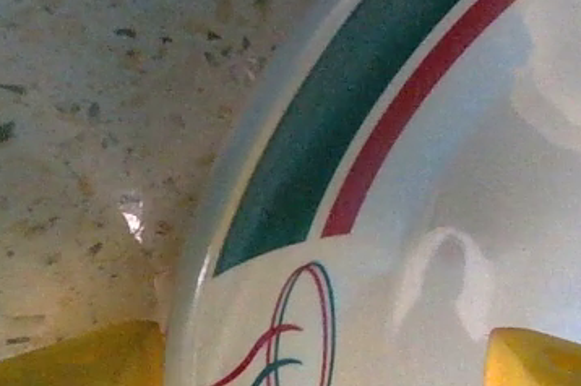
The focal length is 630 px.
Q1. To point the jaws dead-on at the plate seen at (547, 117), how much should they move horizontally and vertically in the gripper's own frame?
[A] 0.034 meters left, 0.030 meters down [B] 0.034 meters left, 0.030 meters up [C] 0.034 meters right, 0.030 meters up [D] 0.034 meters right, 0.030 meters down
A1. C

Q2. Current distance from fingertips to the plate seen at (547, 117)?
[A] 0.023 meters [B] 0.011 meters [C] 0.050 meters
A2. C

